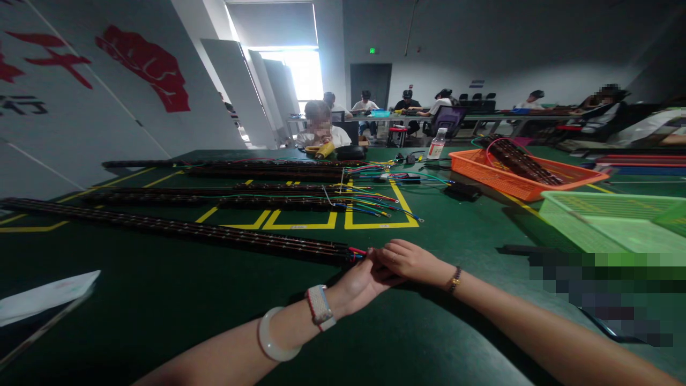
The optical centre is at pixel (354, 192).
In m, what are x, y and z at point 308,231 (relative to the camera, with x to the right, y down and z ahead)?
(-0.120, 0.133, 0.437)

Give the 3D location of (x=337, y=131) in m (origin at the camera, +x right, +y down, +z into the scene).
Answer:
(-0.135, -0.639, 1.316)

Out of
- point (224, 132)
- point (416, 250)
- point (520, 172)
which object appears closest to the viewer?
point (416, 250)

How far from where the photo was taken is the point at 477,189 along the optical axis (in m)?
0.56

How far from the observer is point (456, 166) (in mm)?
747

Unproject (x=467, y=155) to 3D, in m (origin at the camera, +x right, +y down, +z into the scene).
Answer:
(0.512, -0.229, 0.768)

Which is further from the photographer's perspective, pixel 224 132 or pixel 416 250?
pixel 224 132

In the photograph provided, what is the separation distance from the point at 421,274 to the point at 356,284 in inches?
4.18

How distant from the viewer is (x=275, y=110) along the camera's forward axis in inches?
118.48

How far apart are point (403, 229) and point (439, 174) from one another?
0.46 m

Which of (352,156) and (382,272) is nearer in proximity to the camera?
(382,272)

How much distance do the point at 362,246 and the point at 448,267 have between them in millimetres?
174

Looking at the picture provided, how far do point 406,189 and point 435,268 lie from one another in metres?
0.41

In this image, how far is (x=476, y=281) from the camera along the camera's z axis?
268 millimetres

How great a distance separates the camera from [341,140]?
1.32 m

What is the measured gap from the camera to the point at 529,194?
54.9 centimetres

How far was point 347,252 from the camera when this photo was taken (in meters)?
0.34

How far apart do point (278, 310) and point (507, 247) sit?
46.6cm

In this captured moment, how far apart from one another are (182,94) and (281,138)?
2.29 meters

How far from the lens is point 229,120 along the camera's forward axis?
59.78 inches

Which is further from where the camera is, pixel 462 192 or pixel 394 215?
pixel 462 192

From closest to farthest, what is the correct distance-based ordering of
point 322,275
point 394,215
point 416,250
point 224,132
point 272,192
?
point 416,250
point 322,275
point 394,215
point 272,192
point 224,132

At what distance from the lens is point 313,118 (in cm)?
114.3
